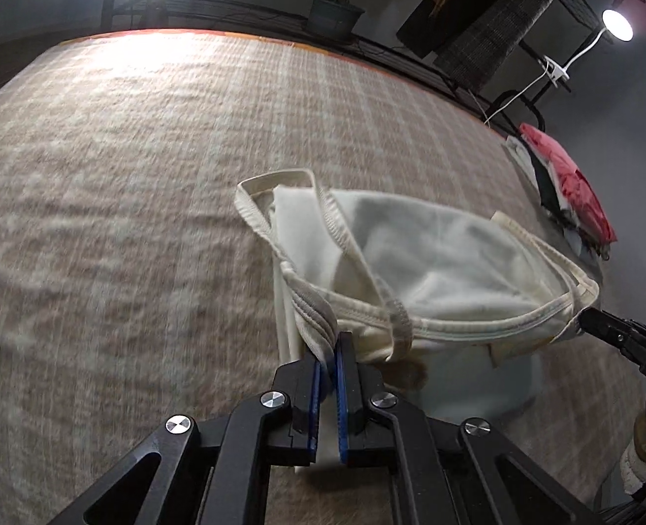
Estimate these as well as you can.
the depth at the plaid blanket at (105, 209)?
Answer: About 15.7cm
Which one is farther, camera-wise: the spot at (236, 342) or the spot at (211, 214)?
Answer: The spot at (211, 214)
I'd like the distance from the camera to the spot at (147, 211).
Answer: About 16.8cm
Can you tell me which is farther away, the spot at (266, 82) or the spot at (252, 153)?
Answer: The spot at (266, 82)
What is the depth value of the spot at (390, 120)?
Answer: About 32.3cm
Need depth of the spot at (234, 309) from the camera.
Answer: About 16.0cm
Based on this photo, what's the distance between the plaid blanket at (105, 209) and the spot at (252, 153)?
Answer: About 11.8cm
